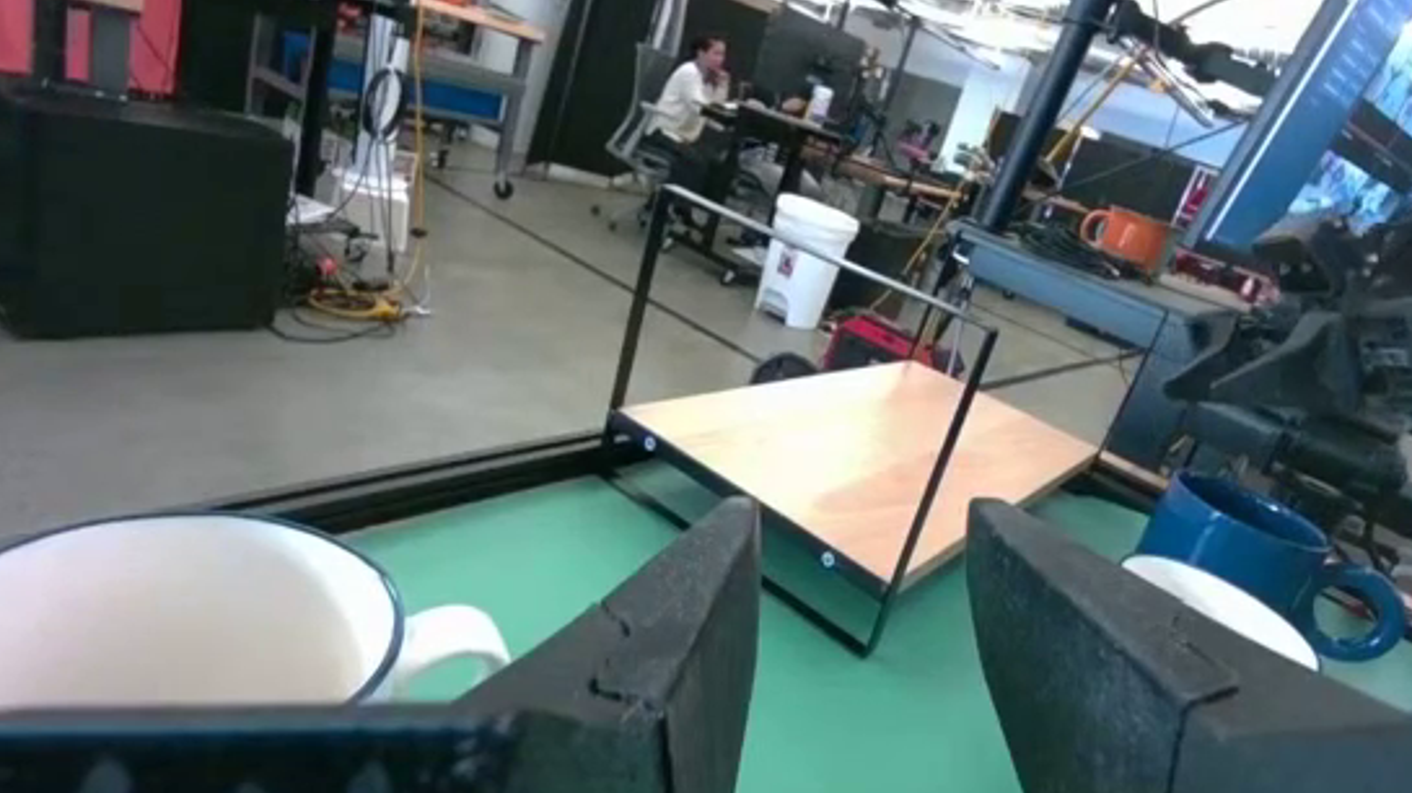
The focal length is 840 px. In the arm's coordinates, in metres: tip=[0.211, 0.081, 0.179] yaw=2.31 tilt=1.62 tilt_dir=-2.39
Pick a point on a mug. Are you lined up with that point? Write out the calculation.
Mug: pixel (169, 610)
Going straight down, the gripper lands: below the picture
Error right in the picture ≈ -0.120 m
Error up in the picture ≈ 0.055 m
Picture right, in the arm's axes = (cos(yaw), sin(yaw)) = (cos(2.31), sin(2.31)) = (-0.674, 0.739)
Picture up, in the arm's axes = (-sin(yaw), cos(yaw)) = (-0.739, -0.674)
Move = error right × picture right + error up × picture up = -0.120 × (-0.674, 0.739) + 0.055 × (-0.739, -0.674) = (0.040, -0.126) m
Target = tip + move = (0.211, 0.081) + (0.040, -0.126) = (0.251, -0.045) m
Length of the move = √(0.040² + (-0.126)²) = 0.132 m
Lined up (within 0.02 m)? 0.132 ≥ 0.02, so no
